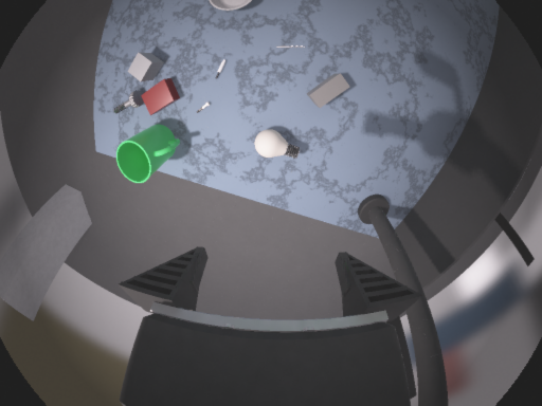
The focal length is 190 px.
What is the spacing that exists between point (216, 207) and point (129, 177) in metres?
0.975

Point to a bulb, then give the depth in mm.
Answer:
(274, 145), 317 mm

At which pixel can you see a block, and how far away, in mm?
(328,90), 264 mm

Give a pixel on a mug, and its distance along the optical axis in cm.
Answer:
(149, 144), 28.0 cm

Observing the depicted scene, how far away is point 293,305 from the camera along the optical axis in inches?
87.98

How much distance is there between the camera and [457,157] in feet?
1.018

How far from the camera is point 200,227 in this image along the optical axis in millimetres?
1395

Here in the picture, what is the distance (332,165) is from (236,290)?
6.645 ft

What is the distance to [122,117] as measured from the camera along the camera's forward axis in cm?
31.7

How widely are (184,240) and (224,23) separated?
5.200ft

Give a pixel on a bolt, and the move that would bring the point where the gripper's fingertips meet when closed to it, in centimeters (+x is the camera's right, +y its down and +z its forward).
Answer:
[133,100], offset (-27.5, -23.8, 15.6)

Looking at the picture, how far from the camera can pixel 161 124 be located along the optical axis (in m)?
0.336

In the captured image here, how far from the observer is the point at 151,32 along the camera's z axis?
0.683 feet

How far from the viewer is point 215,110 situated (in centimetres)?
32.5

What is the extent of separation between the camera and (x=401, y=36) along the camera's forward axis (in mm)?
200

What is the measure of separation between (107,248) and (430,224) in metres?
2.971

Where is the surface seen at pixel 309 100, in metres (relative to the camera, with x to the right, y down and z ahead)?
(0.072, -0.191, 0.311)

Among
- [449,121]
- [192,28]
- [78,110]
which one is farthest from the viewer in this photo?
[78,110]

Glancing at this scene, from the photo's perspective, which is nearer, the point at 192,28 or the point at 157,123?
the point at 192,28

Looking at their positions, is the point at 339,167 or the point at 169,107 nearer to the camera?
the point at 169,107

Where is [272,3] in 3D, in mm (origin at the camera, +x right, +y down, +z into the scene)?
(3, -348, 195)
